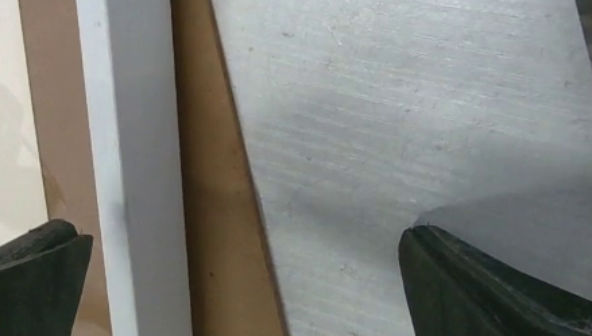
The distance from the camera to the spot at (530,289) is 9.9 centimetres.
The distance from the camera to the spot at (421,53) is 13.9 centimetres.
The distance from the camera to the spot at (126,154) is 16.1 centimetres.
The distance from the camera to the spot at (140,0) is 15.7 centimetres.
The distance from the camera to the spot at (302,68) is 15.4 centimetres.
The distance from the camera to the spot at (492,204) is 14.2 centimetres.
